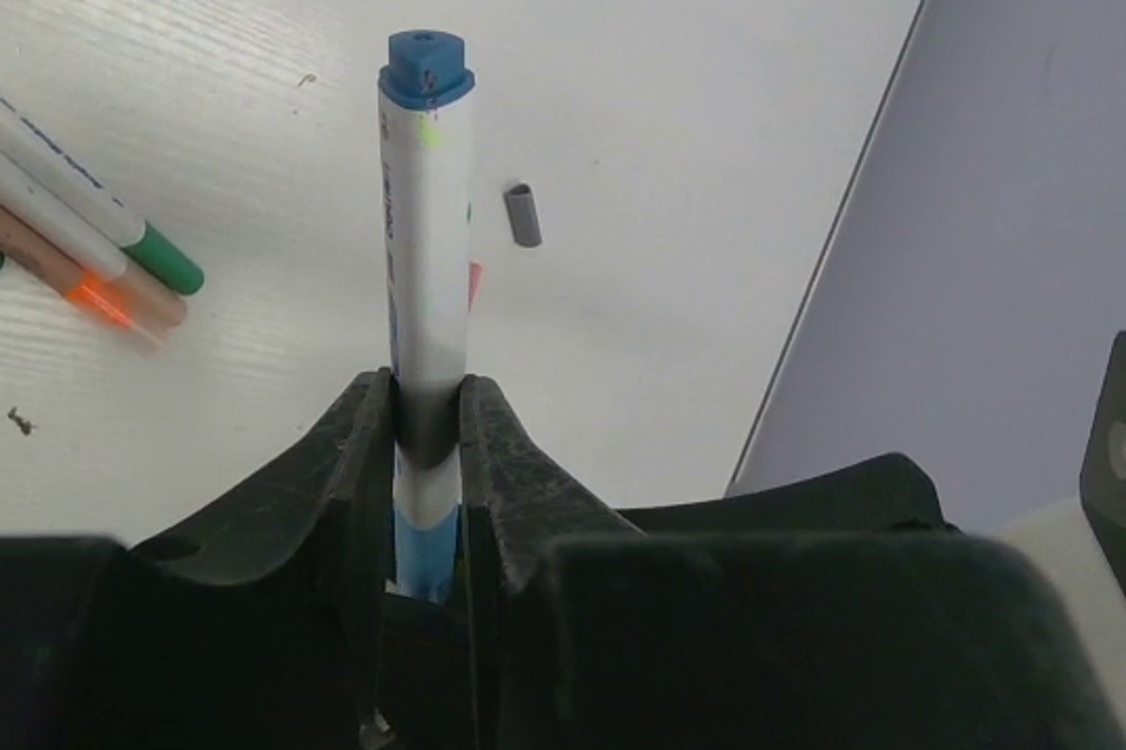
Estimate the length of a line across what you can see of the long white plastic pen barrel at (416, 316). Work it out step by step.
Actual span ≈ 1.2 cm
Endpoints: (389, 316), (467, 316)
Span in pixels = 467 − 389 = 78 px
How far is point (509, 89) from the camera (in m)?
0.377
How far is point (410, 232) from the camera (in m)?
0.117
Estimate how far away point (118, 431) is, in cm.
30.7
